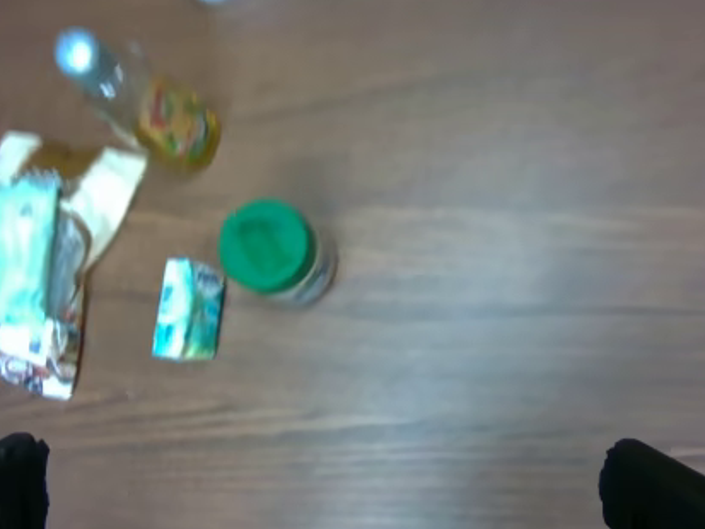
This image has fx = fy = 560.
Prompt: Suppose the frame gets spun around a half turn. Would the green-lidded jar then be to the right or left of the yellow bottle seen at [147, 103]?
Response: left

Prompt: In the camera's view, should the gripper head left or right to get from the yellow bottle seen at [147, 103] to the green-lidded jar?
Response: right

Prompt: With a gradient filter shading the upper part of the frame, which of the green-lidded jar or the yellow bottle seen at [147, 103] receives heavier shading?
Response: the yellow bottle

Prompt: When the small teal box seen at [190, 306] is dragged toward the photo's centre, which side of it leads, right or left?
Response: right

